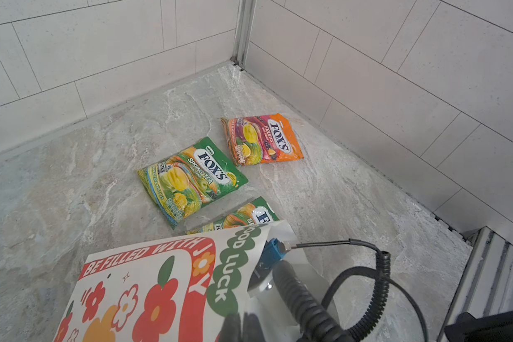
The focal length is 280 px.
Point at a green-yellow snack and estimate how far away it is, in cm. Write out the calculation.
Location: (193, 181)
Edge pixels: (153, 200), (227, 157)
Size in pixels = sqrt((227 - 153)^2 + (200 - 157)^2) = 86 px
True size: about 16.3 cm
Distance from the camera = focal length * true size / size in pixels = 280 * 16.3 / 86 = 53.1 cm
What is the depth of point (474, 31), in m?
0.46
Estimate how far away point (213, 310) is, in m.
0.17
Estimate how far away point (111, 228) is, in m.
0.46
